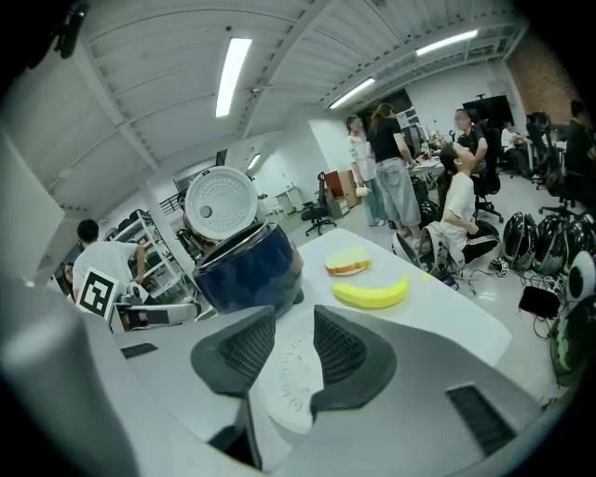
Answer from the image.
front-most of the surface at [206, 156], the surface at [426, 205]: The surface at [426, 205]
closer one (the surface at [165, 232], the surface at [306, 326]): The surface at [306, 326]
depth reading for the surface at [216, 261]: 260 mm
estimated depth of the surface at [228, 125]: 2292 mm
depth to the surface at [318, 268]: 471 mm
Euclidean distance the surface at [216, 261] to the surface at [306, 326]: 238 mm
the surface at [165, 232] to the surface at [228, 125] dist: 2499 mm
